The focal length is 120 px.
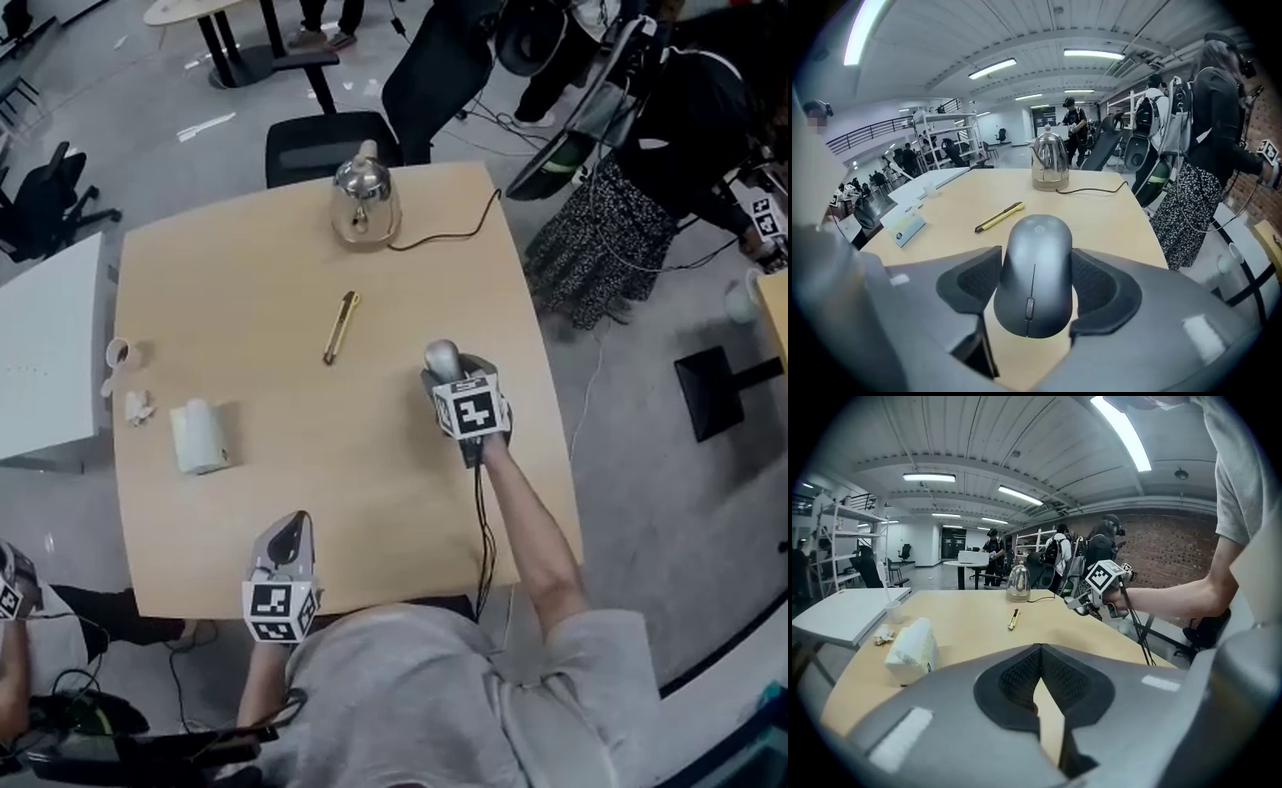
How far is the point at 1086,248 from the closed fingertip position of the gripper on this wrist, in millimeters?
176

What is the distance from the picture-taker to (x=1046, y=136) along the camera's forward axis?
1.302ft

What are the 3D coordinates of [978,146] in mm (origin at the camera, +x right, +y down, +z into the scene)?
(-2217, -1745, 3982)

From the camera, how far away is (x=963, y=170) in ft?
2.85

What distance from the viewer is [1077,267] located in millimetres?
79

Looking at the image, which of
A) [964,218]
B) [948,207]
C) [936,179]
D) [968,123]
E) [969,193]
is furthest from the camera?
[968,123]

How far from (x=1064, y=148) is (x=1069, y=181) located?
15.4cm

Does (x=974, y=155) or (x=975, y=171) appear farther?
(x=974, y=155)

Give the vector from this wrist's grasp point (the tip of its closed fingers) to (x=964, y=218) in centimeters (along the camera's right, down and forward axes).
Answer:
(-23.9, 3.3, 24.4)

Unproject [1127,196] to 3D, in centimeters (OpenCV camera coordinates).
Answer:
(32.9, 1.2, 36.2)

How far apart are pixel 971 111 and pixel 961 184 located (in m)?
4.67

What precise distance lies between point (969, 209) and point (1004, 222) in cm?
17.1

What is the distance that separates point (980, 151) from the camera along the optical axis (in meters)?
4.01

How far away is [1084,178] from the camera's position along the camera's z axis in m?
0.51

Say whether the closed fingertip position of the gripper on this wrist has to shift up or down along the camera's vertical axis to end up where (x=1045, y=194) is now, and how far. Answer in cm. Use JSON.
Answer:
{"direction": "up", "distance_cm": 4.7}

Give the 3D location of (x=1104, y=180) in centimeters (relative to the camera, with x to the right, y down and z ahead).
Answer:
(30.5, -5.5, 47.6)

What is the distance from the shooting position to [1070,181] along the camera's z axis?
0.50 m

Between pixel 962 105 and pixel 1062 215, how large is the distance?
5.08m

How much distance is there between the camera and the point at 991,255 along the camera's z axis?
3.08 inches

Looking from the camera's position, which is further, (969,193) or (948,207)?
(969,193)

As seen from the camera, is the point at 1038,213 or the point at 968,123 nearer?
the point at 1038,213

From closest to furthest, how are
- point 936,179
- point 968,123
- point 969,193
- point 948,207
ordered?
point 948,207 < point 969,193 < point 936,179 < point 968,123

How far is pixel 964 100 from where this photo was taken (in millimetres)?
3149

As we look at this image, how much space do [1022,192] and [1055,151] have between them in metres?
0.20

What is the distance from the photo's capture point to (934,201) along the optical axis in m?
0.48

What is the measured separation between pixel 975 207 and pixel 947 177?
2.010ft

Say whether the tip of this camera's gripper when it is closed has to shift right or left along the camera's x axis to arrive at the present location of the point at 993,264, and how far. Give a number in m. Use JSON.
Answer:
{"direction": "left", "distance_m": 0.027}
